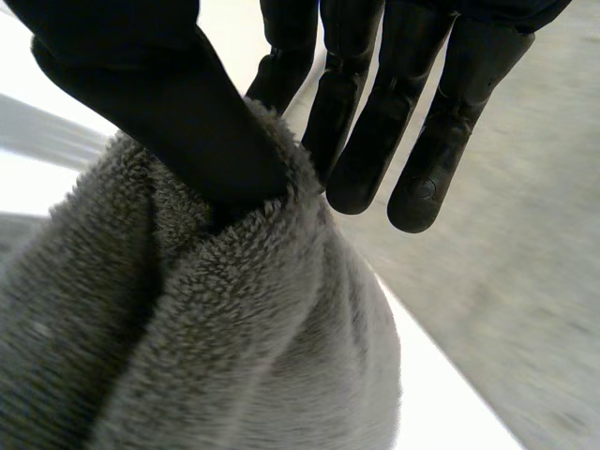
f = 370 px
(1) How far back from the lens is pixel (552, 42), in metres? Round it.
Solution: ~0.57 metres
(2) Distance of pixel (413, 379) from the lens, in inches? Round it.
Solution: ~18 inches
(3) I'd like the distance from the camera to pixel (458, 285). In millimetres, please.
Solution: ~593 millimetres
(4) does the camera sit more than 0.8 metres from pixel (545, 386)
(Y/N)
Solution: N
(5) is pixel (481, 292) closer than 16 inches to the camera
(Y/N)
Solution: N
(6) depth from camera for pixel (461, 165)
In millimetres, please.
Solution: ~624 millimetres
